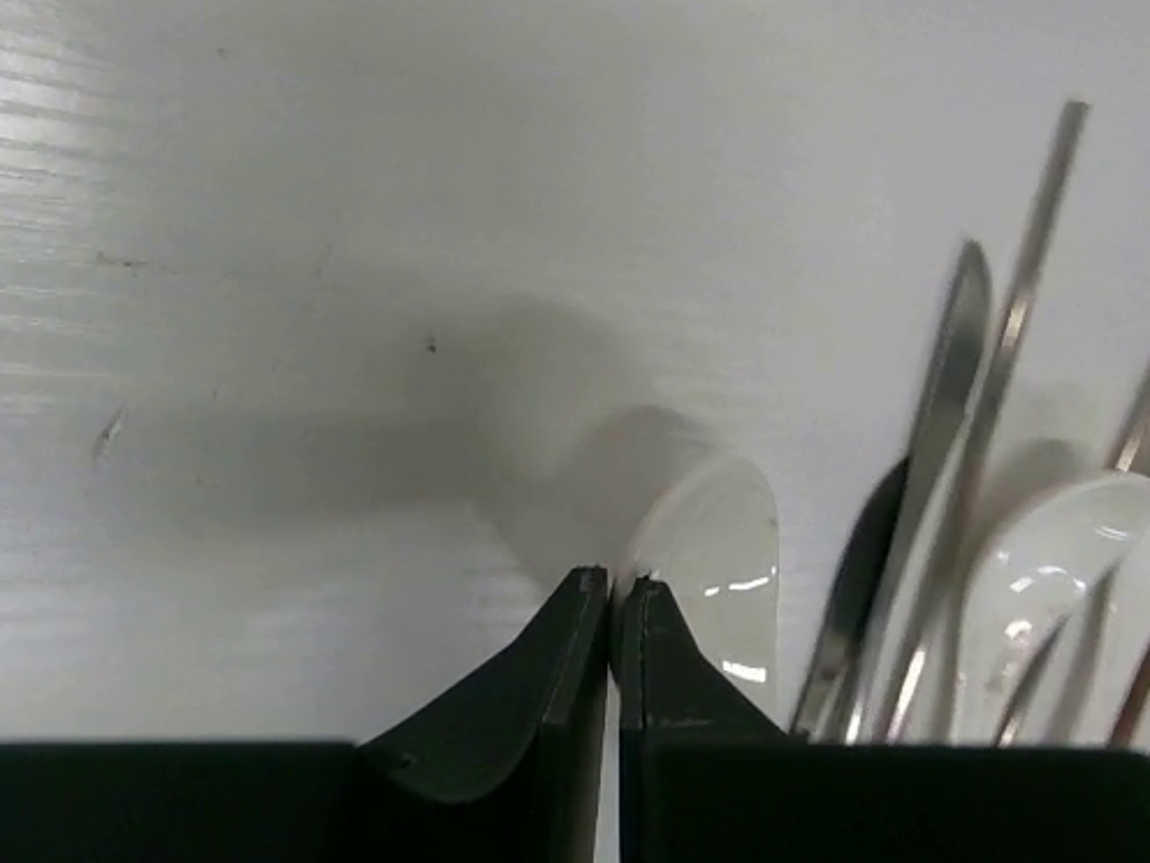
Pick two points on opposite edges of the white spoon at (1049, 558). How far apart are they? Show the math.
Actual size ≈ 6.6 cm
Opposite edges: (955, 689), (1113, 471)
Size in pixels = √((1113 - 955)² + (689 - 471)²) = 269 px
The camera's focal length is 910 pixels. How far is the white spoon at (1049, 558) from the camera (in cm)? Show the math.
Distance = focal length · actual size / size in pixels = 910 · 6.6 / 269 = 22.3 cm
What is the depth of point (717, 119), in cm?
15.5
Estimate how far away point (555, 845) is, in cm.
8.6
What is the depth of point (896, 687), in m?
0.226
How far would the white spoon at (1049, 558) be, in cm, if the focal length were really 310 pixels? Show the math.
Distance = focal length · actual size / size in pixels = 310 · 6.6 / 269 = 7.6 cm
